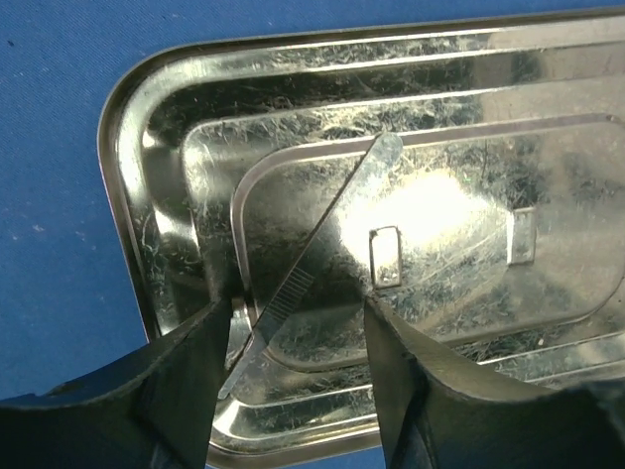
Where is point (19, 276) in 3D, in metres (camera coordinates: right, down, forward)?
(-0.101, 0.014, 0.133)

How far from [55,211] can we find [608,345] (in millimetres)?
239

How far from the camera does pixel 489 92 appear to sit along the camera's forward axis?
0.140 metres

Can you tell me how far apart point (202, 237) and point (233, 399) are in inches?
2.69

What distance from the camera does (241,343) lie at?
0.495 ft

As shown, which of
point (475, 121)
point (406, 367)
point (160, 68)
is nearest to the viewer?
point (406, 367)

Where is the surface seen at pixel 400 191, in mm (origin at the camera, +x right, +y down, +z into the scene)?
(33, -16, 145)

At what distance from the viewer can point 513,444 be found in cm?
4.6

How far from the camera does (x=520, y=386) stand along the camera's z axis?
0.066 metres

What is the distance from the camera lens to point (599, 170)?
15.6 centimetres

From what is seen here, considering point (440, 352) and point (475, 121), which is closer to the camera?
point (440, 352)

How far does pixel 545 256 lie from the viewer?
16.2cm

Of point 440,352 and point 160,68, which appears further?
point 160,68

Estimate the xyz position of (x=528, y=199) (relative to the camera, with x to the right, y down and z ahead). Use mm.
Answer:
(87, -14, 154)

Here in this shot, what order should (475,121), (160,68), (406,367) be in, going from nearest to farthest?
(406,367) < (160,68) < (475,121)

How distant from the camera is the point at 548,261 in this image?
0.163m

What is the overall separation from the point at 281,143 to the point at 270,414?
11.0cm

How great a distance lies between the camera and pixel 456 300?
16.1 centimetres

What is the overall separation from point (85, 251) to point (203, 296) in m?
0.043

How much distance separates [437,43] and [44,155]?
136 mm

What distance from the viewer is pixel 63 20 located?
0.116 meters

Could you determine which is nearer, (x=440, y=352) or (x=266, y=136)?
(x=440, y=352)

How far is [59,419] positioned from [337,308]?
114 millimetres
